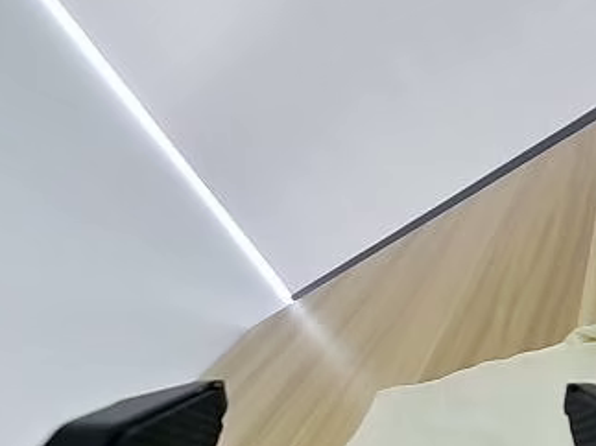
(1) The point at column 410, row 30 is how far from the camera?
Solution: 73.9 centimetres.
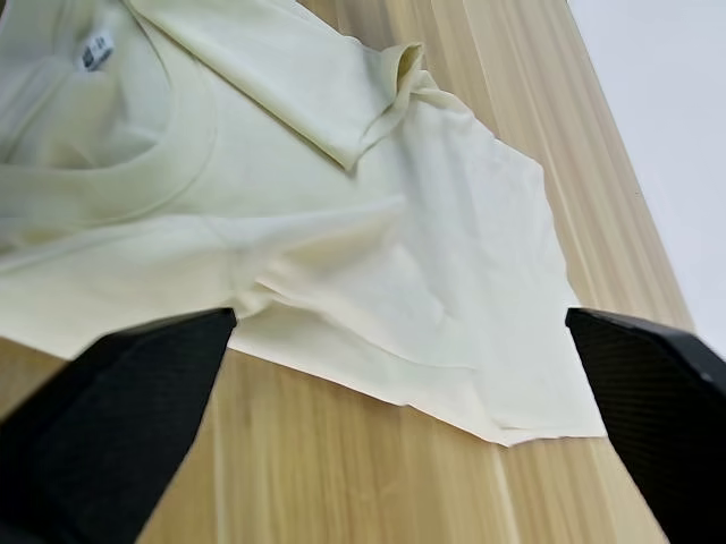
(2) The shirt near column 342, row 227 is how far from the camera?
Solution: 20.7 centimetres.
